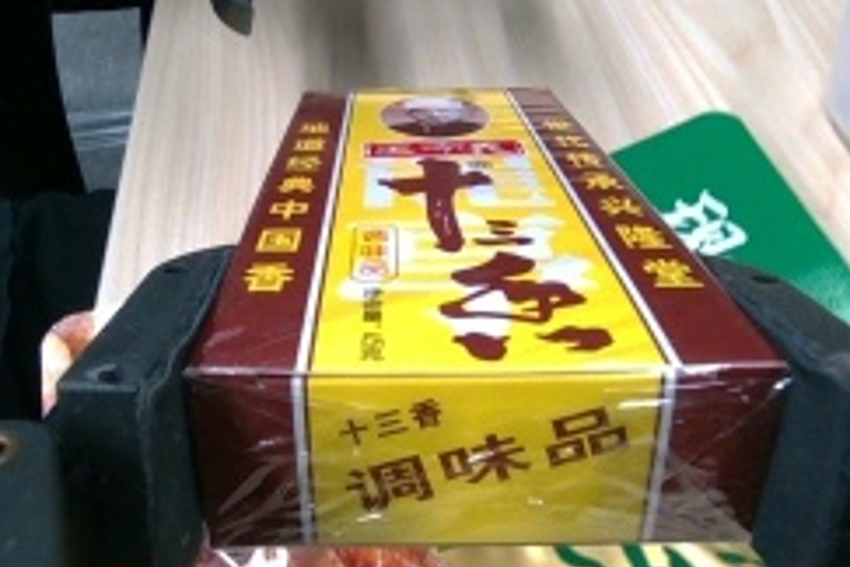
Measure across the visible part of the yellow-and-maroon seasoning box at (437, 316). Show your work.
Real span ≈ 5.8 cm
Edge pixels: (209, 321), (737, 311)
Span in the image = √((737 − 209)² + (321 − 311)²) = 528 px
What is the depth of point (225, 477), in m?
0.079
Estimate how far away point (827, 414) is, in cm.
7.0
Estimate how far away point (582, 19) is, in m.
0.315
